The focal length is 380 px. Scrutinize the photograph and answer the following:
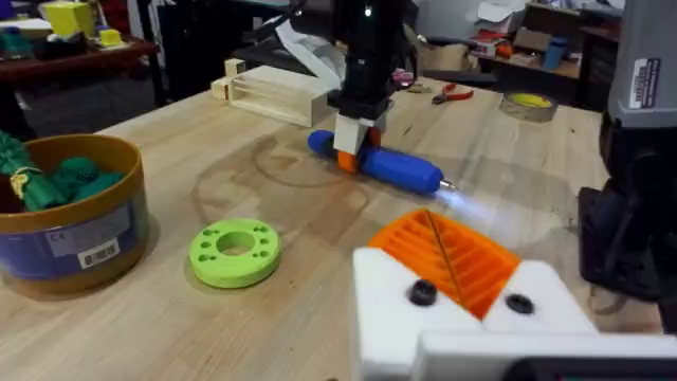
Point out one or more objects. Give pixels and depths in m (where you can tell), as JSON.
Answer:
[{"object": "white holders", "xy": [469, 319]}, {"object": "wooden box", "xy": [277, 94], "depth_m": 0.696}]

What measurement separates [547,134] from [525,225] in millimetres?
321

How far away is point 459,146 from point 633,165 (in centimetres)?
30.7

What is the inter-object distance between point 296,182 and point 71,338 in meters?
0.298

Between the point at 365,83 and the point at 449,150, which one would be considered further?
the point at 449,150

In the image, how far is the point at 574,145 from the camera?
685mm

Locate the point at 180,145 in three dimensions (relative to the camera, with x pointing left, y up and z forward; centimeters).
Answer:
(23.9, 7.6, 59.4)

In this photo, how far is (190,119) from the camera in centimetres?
67.5

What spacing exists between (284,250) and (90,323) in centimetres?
18.1

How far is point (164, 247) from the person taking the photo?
404 mm

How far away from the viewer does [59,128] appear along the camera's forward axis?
2494mm

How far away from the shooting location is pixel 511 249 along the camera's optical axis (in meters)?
0.437

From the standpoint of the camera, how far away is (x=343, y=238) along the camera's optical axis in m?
0.433

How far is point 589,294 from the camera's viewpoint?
387 millimetres

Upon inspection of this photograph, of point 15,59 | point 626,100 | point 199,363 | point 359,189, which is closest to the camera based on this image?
point 199,363

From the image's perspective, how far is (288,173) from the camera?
0.544 metres

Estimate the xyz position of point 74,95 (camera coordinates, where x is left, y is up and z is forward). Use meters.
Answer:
(2.014, 0.762, 2.972)

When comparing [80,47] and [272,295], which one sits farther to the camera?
[80,47]
